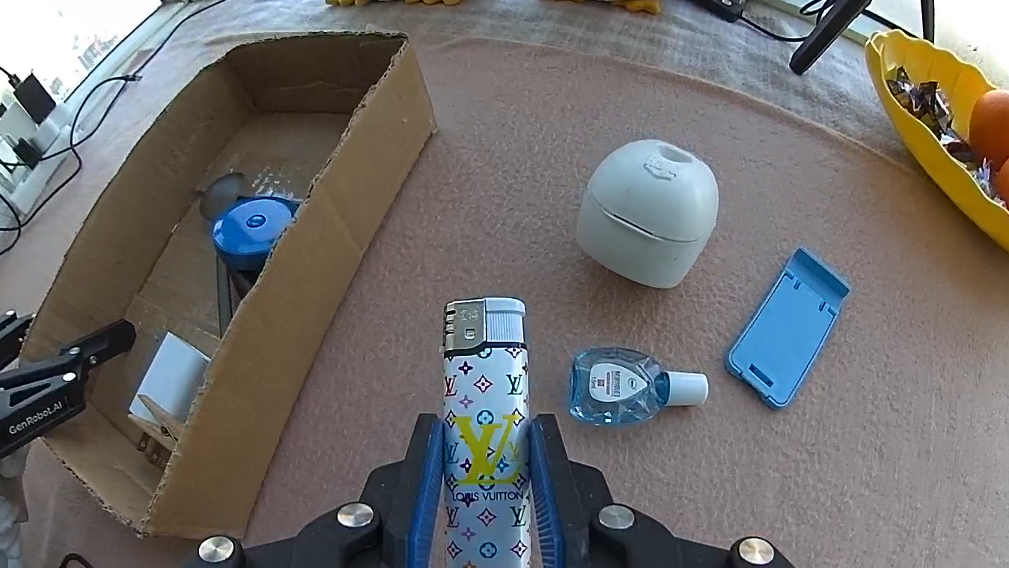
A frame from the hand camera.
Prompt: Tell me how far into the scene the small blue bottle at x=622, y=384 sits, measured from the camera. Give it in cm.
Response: 16.6 cm.

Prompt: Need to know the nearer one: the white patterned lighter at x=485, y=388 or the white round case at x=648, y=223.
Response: The white patterned lighter.

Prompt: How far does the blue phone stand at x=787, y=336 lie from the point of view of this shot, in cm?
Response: Looks like 17.7 cm.

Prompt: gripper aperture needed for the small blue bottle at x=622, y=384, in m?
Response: My estimate is 0.027 m.

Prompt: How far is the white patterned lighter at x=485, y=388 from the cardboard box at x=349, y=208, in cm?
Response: I get 11.7 cm.

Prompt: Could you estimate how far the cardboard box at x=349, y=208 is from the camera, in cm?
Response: Estimated at 19.6 cm.

